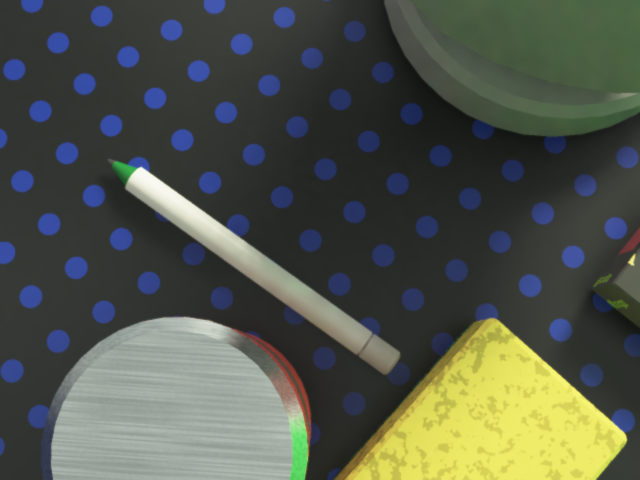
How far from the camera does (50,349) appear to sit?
0.349 metres

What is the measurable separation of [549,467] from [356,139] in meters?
0.149

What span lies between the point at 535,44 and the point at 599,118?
53 millimetres

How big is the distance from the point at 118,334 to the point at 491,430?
14.0 centimetres

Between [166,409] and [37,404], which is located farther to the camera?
[37,404]

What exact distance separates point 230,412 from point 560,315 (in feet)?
0.549

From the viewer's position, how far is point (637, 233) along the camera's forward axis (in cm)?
35.1

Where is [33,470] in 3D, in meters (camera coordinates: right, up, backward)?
(-0.113, -0.091, -0.343)

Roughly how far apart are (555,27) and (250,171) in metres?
0.137

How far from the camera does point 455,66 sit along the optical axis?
0.330 metres

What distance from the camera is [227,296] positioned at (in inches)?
13.87

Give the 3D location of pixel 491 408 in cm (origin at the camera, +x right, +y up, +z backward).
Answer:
(6.1, -6.0, -30.9)

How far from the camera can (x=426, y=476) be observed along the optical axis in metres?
0.306

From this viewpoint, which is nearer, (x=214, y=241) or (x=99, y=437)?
(x=99, y=437)

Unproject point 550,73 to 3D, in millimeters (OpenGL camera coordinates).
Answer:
(84, 61, -317)

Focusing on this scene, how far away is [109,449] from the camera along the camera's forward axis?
0.776 ft

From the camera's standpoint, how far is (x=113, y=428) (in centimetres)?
23.7

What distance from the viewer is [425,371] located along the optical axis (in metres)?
0.348

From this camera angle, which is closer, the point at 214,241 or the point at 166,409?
the point at 166,409

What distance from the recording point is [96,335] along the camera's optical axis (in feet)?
1.149

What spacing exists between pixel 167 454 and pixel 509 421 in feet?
0.430
